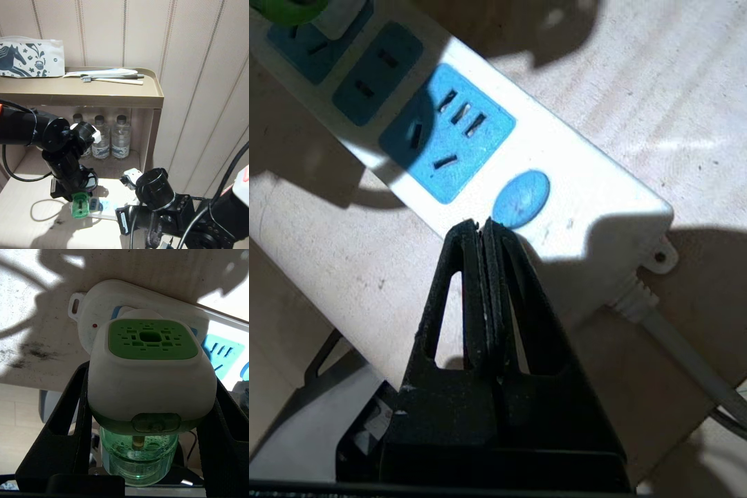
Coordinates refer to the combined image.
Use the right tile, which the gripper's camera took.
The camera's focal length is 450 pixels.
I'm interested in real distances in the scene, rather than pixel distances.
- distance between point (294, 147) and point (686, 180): 6 inches
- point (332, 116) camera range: 6 inches
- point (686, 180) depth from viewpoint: 5 inches
